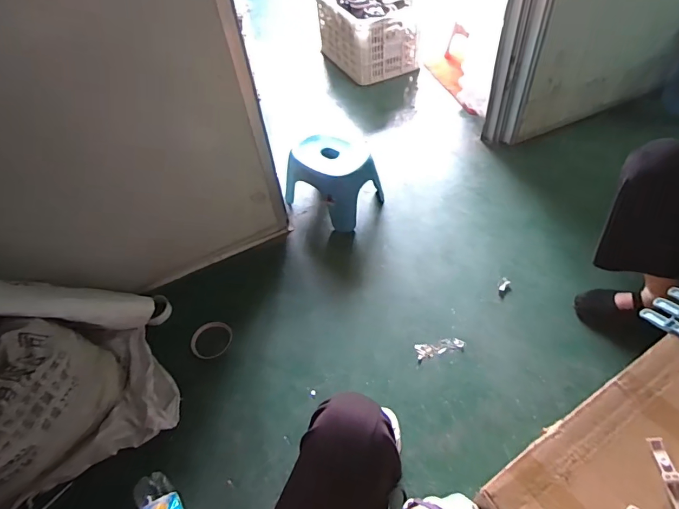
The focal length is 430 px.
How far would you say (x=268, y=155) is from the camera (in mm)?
1108

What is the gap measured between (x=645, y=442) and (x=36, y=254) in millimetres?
1260

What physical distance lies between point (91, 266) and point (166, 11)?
674 mm

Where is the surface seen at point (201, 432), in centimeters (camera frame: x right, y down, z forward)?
(-34.1, 43.8, 104.8)

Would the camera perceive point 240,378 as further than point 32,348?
Yes

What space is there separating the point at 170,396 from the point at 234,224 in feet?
1.598

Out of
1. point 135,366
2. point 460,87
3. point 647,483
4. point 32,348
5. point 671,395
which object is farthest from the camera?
point 460,87

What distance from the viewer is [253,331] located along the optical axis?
1.139m

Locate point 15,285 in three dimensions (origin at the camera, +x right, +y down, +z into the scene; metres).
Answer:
(-0.746, 0.072, 0.981)

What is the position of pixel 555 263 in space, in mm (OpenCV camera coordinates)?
(604, 25, 1191)

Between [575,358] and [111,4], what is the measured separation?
1.216m

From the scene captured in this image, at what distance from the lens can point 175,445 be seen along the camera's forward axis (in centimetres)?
103.8

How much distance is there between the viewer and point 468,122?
5.343 ft

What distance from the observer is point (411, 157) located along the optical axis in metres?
1.532

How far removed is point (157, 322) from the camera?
1.136 metres

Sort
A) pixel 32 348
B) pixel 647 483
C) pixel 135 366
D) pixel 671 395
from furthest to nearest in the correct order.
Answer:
pixel 135 366, pixel 32 348, pixel 671 395, pixel 647 483

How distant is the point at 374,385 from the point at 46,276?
0.868 meters

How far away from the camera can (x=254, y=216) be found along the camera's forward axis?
123.8 cm

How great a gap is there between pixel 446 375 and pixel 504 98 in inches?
36.35

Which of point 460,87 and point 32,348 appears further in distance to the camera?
point 460,87

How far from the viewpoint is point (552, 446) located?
0.620 meters

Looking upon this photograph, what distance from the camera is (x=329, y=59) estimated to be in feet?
6.168

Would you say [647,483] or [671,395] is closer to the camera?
[647,483]
